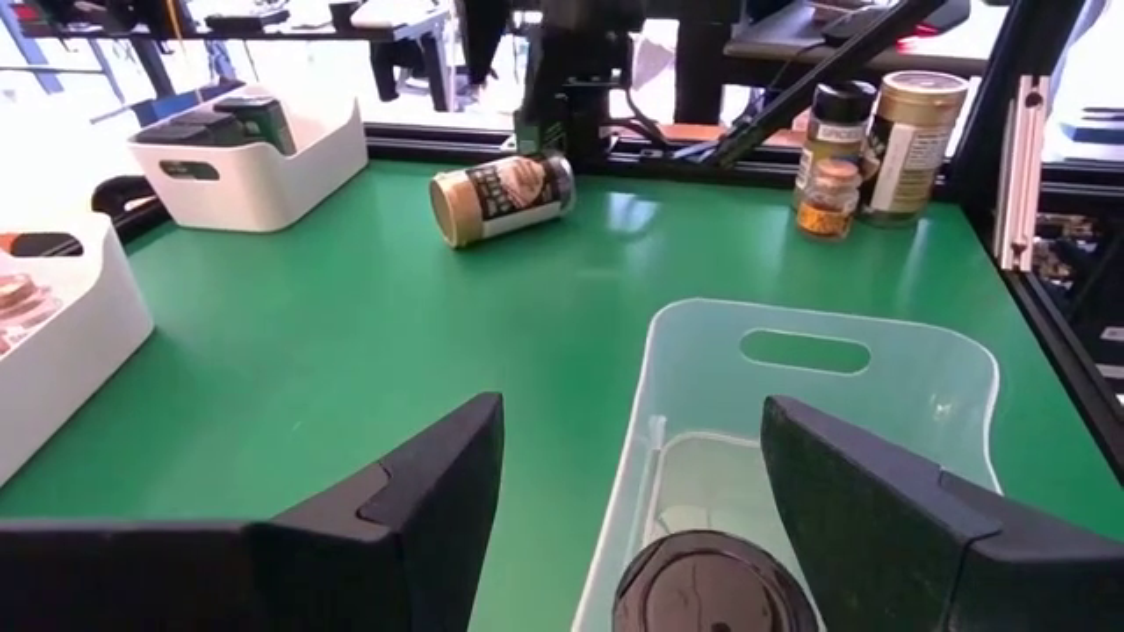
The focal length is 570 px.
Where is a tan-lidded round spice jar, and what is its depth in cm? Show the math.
Pixel: (501, 195)
Edge pixels: (494, 162), (514, 229)
Apparent span = sqrt((514 - 494)^2 + (229 - 162)^2) = 70 px
Physical span ≈ 5.6 cm
Distance = focal length * physical span / apparent span = 570 * 5.6 / 70 = 45.6 cm
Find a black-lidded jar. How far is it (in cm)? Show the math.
Pixel: (845, 99)
Edge pixels: (807, 140), (861, 152)
Apparent span = sqrt((861 - 807)^2 + (152 - 140)^2) = 55 px
Physical span ≈ 4.1 cm
Distance = focal length * physical span / apparent span = 570 * 4.1 / 55 = 42.5 cm
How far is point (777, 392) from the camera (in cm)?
27.6
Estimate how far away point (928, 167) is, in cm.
43.9
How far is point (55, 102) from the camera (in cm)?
342.9
